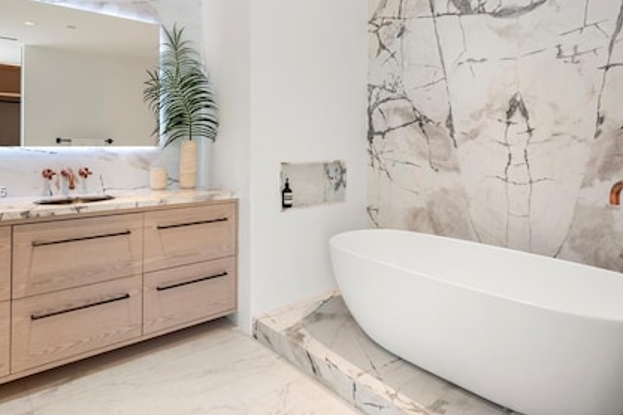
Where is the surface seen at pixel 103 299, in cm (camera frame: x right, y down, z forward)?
(-113, 50, 232)

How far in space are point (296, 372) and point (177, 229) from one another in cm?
108

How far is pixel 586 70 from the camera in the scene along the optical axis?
235cm

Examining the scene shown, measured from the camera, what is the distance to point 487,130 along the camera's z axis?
278cm

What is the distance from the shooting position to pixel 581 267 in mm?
2242

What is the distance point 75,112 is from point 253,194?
1256 millimetres

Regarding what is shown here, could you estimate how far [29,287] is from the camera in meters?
2.06

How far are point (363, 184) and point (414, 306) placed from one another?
1597 millimetres

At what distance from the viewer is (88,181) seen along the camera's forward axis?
9.06ft

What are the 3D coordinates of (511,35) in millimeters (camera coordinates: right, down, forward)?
(1196, -1038, 2613)

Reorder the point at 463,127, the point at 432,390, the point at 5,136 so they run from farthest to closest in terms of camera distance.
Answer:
the point at 463,127 → the point at 5,136 → the point at 432,390

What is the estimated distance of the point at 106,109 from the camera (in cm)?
282

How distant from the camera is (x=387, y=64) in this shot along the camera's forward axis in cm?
329

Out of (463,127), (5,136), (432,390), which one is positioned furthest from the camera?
(463,127)

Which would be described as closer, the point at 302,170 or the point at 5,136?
the point at 5,136

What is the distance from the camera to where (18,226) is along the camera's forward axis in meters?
2.00

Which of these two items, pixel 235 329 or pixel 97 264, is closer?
pixel 97 264

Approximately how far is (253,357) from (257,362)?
60 mm

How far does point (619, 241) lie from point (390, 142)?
5.16 ft

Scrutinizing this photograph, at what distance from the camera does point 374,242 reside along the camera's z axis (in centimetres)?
302

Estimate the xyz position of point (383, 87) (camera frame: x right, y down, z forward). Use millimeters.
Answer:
(549, -933, 3336)

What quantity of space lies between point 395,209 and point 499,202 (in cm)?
81

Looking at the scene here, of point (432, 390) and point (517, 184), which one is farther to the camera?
point (517, 184)
